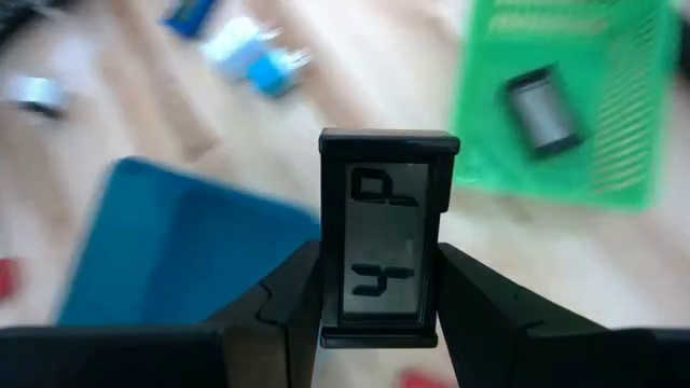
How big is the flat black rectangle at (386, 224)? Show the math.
Real size ≈ 6.0 cm
Endpoints: (383, 347), (389, 131)
Apparent size = √((389 − 383)² + (347 − 131)²) = 216 px
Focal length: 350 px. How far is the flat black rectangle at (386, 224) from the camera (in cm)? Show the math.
Distance from the camera = focal length × real size / apparent size = 350 × 6.0 / 216 = 9.7 cm
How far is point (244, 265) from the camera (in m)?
0.30
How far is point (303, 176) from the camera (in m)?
0.30
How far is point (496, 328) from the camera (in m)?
0.07
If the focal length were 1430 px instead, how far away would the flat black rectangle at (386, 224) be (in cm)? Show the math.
Distance from the camera = focal length × real size / apparent size = 1430 × 6.0 / 216 = 39.7 cm
